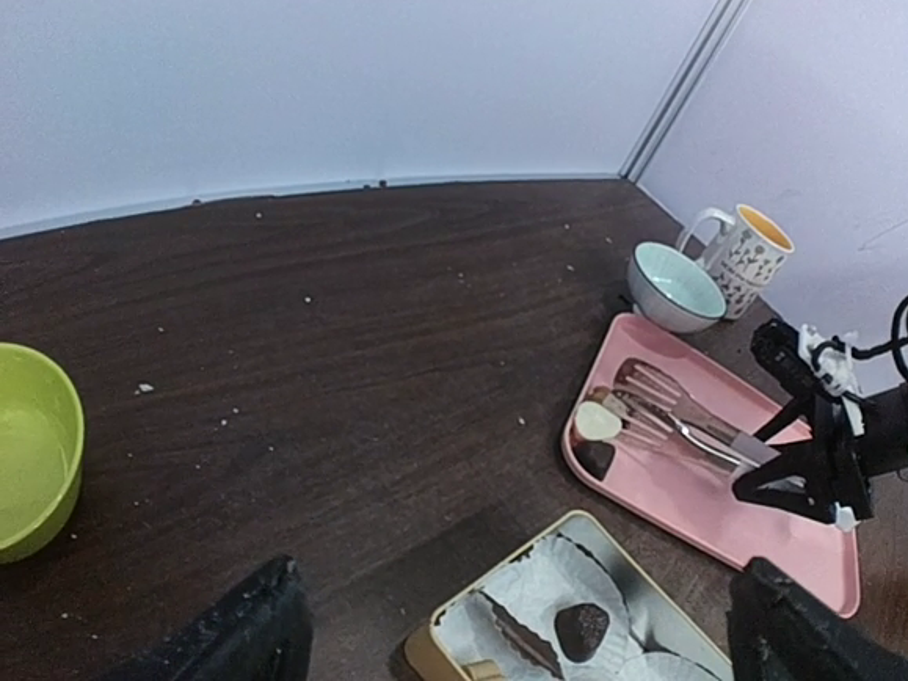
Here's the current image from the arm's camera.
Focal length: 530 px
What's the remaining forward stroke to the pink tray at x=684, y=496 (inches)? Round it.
about 9 inches
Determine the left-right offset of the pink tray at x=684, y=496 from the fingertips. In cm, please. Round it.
13 centimetres to the right
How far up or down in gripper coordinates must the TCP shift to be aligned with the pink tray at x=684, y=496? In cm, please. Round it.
19 centimetres down
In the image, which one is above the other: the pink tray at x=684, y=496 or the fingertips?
the pink tray at x=684, y=496
